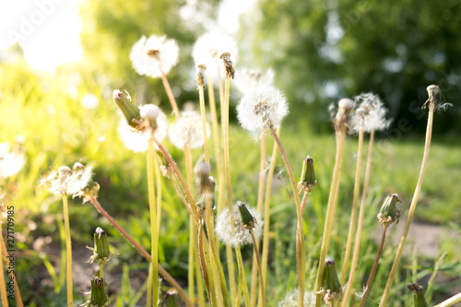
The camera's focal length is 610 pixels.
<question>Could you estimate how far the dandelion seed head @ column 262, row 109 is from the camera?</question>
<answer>The depth is 499 mm.</answer>
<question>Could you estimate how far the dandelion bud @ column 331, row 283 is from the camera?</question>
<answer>The depth is 484 mm.</answer>
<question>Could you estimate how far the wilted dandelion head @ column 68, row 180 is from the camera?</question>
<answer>The depth is 493 mm.</answer>
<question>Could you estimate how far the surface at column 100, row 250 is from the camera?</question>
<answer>The depth is 503 mm.</answer>
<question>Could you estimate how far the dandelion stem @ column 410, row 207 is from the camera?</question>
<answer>The depth is 501 mm.</answer>
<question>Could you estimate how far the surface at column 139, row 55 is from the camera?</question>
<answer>The depth is 601 mm.</answer>
